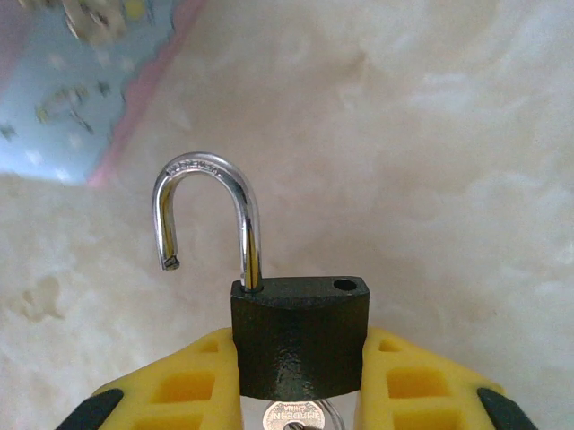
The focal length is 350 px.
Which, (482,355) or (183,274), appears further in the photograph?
(183,274)

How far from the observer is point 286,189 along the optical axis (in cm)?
14.1

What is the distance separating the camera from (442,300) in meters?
0.112

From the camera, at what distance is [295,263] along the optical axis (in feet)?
0.450

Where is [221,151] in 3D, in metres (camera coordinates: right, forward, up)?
(-0.030, 0.157, 0.028)

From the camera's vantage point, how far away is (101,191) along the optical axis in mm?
193

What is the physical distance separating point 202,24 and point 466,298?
0.537 feet

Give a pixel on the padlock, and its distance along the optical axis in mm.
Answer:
(299,336), 79 mm

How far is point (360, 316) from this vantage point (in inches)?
3.31

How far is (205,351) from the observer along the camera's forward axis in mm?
82

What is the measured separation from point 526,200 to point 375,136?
2.02 inches

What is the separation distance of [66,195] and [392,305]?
0.638 ft

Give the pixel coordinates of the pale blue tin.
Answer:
(63, 90)

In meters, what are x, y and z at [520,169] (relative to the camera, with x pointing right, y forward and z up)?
(0.070, 0.105, 0.014)

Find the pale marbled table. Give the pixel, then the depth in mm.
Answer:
(448, 161), 114 mm

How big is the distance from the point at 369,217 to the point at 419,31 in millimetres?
67

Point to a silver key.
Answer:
[296,417]

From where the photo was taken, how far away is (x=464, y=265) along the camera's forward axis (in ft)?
0.362

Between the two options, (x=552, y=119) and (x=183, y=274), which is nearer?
(x=552, y=119)

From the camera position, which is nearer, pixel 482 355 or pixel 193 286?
pixel 482 355

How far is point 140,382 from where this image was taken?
6.6 cm
